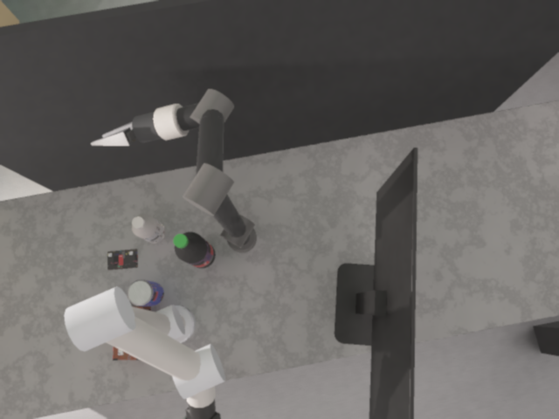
Distance of the bottle at (194,250) from the lens? Answer in a sentence.

Seen from the camera, the bottle at (194,250) lies at a depth of 1.12 metres.

Distance of the can at (145,292) from the lens? Answer in a sentence.

Seen from the camera, the can at (145,292) lies at a depth of 1.20 metres.

Distance of the card at (122,259) from the lens? Answer in a sentence.

Seen from the camera, the card at (122,259) lies at a depth of 1.34 metres.

Distance of pixel (261,193) from the lens? Answer in a sentence.

Seen from the camera, pixel (261,193) lies at a depth of 1.38 metres.

Distance of pixel (213,265) from the lens? Answer in a sentence.

Seen from the camera, pixel (213,265) lies at a depth of 1.33 metres.

